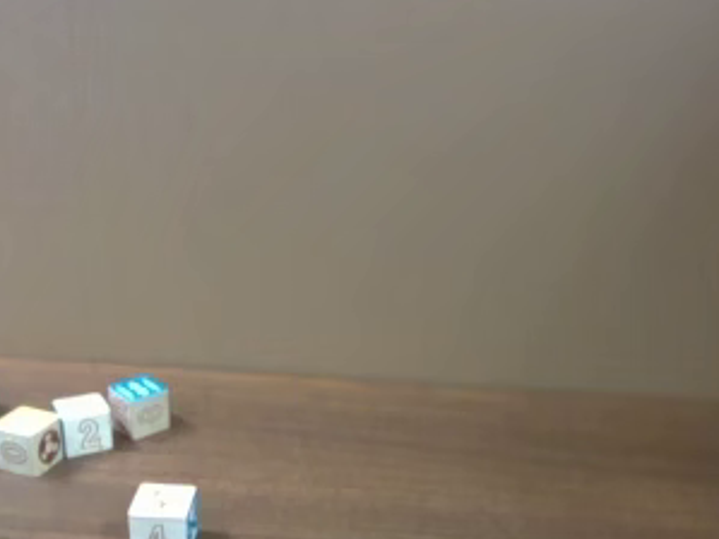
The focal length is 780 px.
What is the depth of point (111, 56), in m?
0.54
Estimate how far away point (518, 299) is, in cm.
61.5
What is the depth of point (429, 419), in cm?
57.9
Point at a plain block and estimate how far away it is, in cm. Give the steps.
Location: (82, 410)
Edges: (80, 395), (90, 454)
Size in the image = √((90 − 80)² + (454 − 395)²) = 60 px
Actual size ≈ 3.9 cm
Depth = focal length × actual size / size in the image = 780 × 3.9 / 60 = 50.7 cm
